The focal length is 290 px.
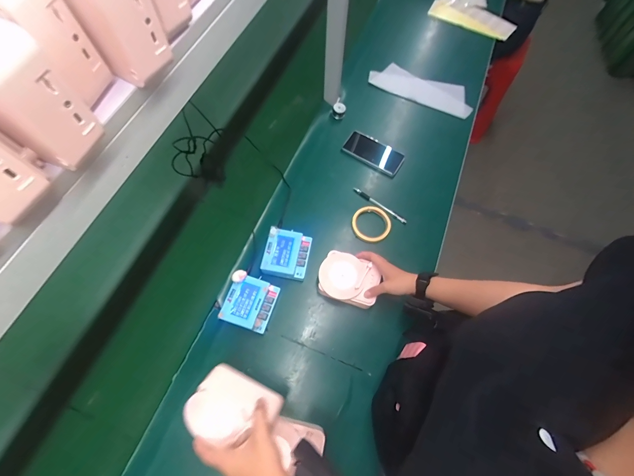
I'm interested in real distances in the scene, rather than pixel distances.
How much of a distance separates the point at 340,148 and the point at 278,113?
0.32 m

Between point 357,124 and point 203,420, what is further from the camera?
point 357,124

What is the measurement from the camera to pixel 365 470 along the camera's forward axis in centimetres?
52.5

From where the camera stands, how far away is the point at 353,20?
3.703ft

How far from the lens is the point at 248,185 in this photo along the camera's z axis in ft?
2.57

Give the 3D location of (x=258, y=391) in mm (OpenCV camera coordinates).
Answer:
(-92, 242, 457)

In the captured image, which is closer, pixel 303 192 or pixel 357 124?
pixel 303 192

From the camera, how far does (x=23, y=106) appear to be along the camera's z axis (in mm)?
182

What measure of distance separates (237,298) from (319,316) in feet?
0.59

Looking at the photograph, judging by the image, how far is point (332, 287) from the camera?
0.62 meters

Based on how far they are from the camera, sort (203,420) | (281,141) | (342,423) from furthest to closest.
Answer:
(281,141) → (342,423) → (203,420)

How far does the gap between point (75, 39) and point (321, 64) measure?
661 millimetres

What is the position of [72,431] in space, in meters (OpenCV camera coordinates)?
(-0.489, 0.386, 0.577)

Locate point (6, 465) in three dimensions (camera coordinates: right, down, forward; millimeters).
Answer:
(-569, 417, 530)

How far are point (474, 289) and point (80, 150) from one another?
548mm

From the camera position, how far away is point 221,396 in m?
0.44

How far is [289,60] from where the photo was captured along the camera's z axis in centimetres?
82.6

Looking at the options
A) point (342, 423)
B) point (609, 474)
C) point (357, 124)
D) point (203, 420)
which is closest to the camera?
point (609, 474)

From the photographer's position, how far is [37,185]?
21.8 cm

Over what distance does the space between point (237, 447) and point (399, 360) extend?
283mm

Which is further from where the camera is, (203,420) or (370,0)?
(370,0)

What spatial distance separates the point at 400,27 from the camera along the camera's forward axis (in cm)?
108.0

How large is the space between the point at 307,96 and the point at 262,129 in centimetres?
22.9
